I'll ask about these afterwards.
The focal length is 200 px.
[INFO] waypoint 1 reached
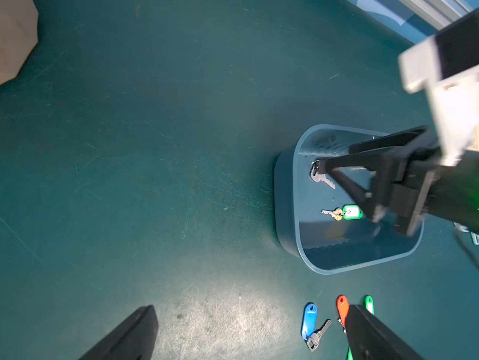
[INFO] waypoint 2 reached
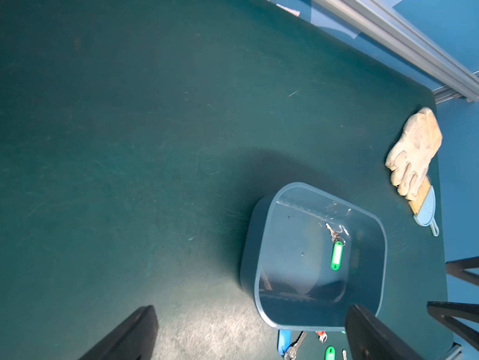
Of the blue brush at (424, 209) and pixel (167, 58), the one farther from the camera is the blue brush at (424, 209).
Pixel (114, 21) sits 0.240 metres from the camera.
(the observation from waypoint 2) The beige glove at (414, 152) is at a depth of 0.473 metres.
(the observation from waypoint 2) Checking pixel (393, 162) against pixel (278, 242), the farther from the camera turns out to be pixel (393, 162).
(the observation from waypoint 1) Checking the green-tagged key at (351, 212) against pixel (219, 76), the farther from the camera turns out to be the green-tagged key at (351, 212).
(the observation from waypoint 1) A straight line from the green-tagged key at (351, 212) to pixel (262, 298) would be 0.190 metres long.
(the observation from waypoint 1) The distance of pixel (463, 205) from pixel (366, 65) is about 0.314 metres.
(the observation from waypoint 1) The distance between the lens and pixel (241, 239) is 0.255 metres.
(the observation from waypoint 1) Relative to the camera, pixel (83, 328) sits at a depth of 0.197 metres.
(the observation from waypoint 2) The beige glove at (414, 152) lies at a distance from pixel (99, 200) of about 0.639 metres.
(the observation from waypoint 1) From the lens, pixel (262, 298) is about 0.261 metres away.
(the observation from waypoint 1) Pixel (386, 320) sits 0.341 metres from the camera.
